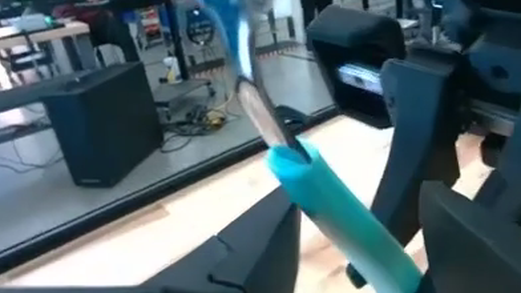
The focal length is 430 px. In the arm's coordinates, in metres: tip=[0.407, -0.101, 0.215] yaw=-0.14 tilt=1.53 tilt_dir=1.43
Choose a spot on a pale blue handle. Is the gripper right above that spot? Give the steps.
Pale blue handle: at (316, 191)
Where the gripper would land: (363, 225)
Error right in the picture ≈ -0.011 m
Error up in the picture ≈ -0.014 m (measured in the arm's xy plane; from this camera angle, the point appears above the landing spot)
Picture right, in the arm's axes = (cos(yaw), sin(yaw)) = (cos(-0.14), sin(-0.14)) = (0.990, -0.140)
Picture up, in the arm's axes = (-sin(yaw), cos(yaw)) = (0.140, 0.990)
Move = error right · picture right + error up · picture up = -0.011 · (0.990, -0.140) + (-0.014) · (0.140, 0.990) = (-0.013, -0.012) m
Target = tip + move = (0.407, -0.101) + (-0.013, -0.012) = (0.394, -0.113) m
Distance to move = √((-0.013)² + (-0.012)²) = 0.018 m
Lined up (within 0.02 m)? 0.018 < 0.02, so yes
